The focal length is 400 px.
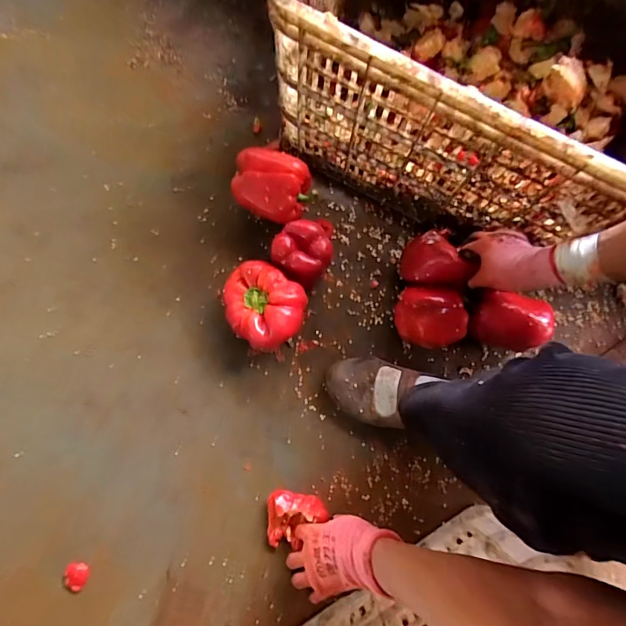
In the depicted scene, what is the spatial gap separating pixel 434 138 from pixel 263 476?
0.53m

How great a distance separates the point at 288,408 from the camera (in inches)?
24.81

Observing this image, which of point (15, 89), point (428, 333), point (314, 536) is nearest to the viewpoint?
point (314, 536)

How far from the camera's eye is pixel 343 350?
648 mm

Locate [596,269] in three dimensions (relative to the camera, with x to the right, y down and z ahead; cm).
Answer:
(29.6, -4.5, 42.1)

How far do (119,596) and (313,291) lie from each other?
532 millimetres

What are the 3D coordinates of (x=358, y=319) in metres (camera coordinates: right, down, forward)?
(0.073, 0.010, 0.659)

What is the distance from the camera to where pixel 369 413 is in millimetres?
598

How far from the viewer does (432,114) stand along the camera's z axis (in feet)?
1.50

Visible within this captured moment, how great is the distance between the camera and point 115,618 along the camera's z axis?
0.58 meters

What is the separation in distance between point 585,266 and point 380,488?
0.41 m

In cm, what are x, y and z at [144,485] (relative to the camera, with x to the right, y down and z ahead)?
(-25.6, 26.2, 61.3)

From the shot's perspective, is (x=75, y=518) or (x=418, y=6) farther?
(x=418, y=6)

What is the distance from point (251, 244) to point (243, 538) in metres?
0.46

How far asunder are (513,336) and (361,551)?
1.211ft

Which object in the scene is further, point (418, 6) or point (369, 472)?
point (418, 6)

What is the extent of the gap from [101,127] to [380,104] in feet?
1.70

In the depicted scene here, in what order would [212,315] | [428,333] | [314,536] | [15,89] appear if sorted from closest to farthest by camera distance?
[314,536] < [428,333] < [212,315] < [15,89]

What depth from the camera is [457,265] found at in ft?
1.85

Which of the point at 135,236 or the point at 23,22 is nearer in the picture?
the point at 135,236

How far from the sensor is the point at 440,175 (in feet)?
1.82

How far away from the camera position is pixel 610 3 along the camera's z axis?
570mm

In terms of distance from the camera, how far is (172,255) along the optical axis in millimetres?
675
